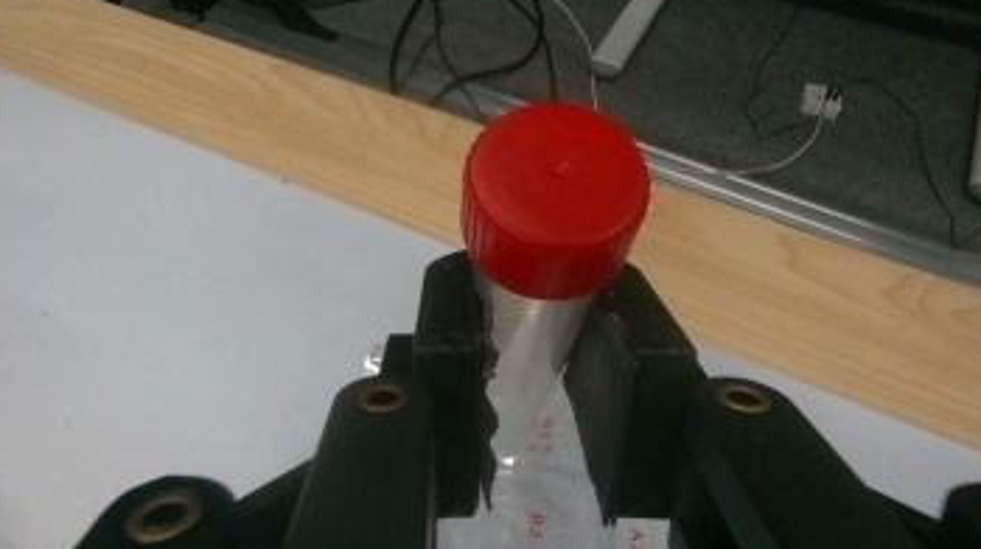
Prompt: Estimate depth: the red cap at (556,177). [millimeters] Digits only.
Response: 55

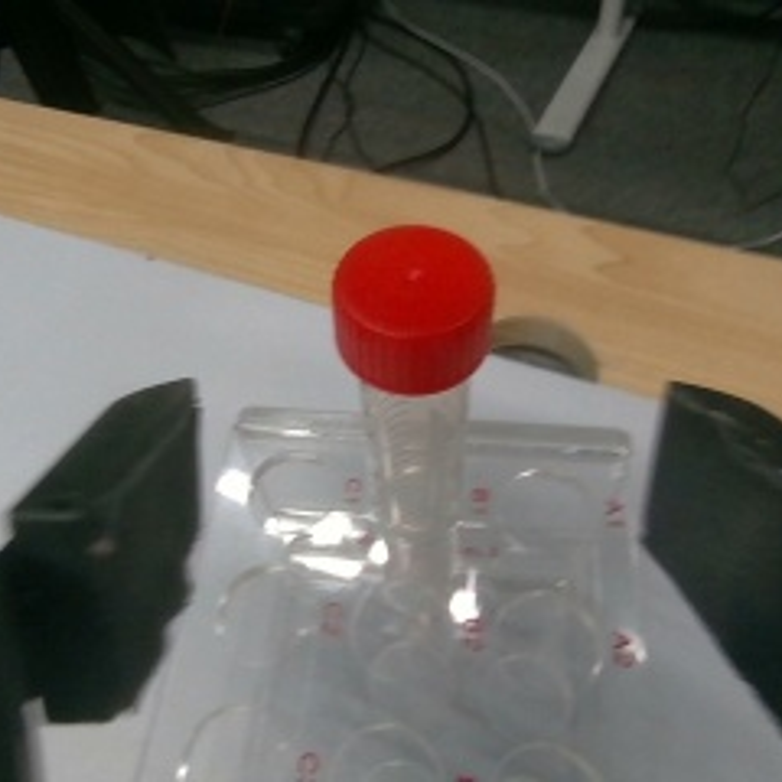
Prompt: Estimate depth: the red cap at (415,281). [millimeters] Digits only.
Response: 89

